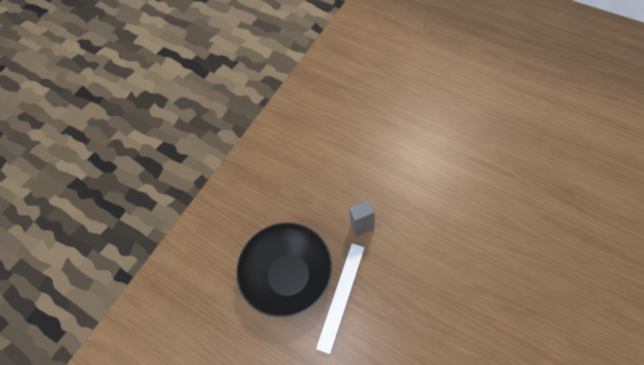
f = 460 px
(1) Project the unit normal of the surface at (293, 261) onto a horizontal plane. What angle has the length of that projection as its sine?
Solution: 0°
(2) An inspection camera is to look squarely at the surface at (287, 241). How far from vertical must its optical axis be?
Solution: 42°
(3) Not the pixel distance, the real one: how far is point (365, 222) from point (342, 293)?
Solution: 11 centimeters
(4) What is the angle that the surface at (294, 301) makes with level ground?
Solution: 41°
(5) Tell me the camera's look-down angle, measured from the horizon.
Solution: 63°
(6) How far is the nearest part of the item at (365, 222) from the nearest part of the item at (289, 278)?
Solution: 5 centimeters
